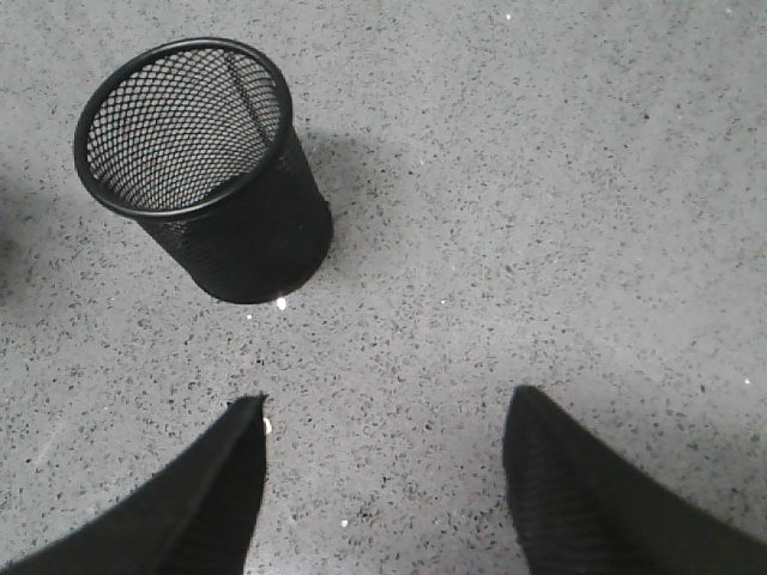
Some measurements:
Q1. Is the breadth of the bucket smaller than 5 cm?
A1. no

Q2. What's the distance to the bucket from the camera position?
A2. 32.2 cm

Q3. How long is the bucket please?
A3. 12.6 cm

